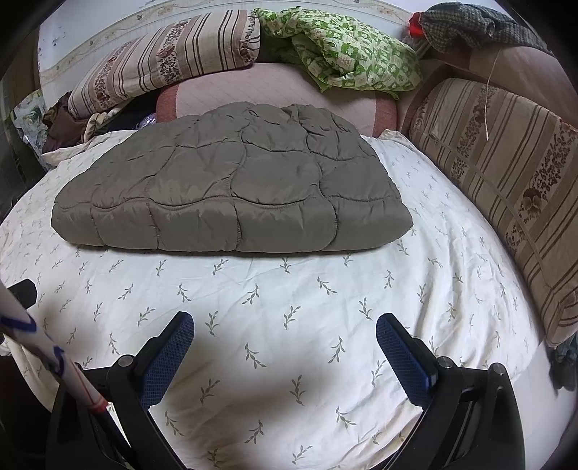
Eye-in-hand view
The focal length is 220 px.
The folded grey-brown quilted padded garment at (231, 188) is how far from the camera? No need to be exact. If it isn't there, say 'NOT_FOUND'.
Answer:
22cm
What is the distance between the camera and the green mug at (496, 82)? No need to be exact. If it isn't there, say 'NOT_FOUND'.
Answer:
NOT_FOUND
the depth at the point at (157, 225)? No need to be exact.
Answer:
22cm
How far back from the lens is the point at (272, 183)? No need to be exact.
Answer:
23cm
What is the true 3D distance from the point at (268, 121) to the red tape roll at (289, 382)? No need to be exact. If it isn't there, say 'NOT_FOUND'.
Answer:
NOT_FOUND
